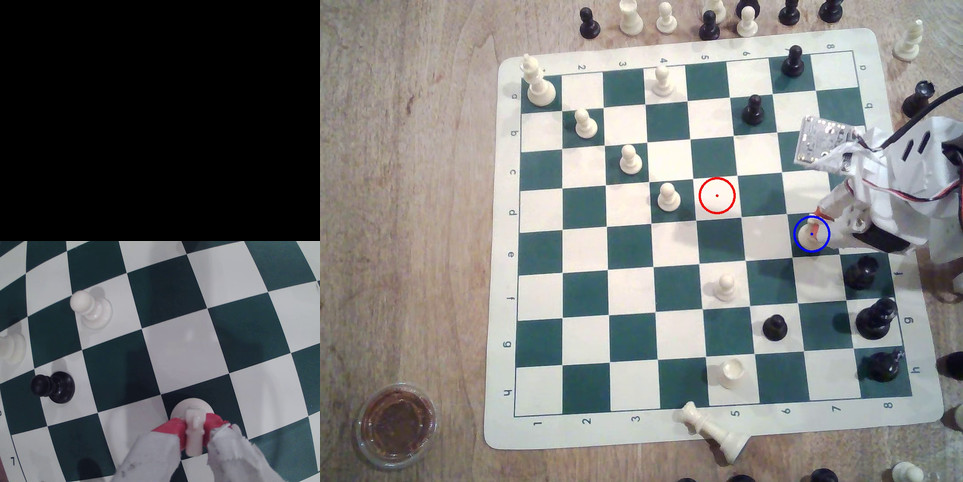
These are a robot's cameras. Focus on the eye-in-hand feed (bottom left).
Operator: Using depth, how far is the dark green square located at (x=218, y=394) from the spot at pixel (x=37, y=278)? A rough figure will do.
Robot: ~5 inches
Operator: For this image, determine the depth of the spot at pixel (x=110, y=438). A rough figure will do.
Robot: ~6 inches
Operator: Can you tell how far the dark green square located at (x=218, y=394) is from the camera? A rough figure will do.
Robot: ~5 inches
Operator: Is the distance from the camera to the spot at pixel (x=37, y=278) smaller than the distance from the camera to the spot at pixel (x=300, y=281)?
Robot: no
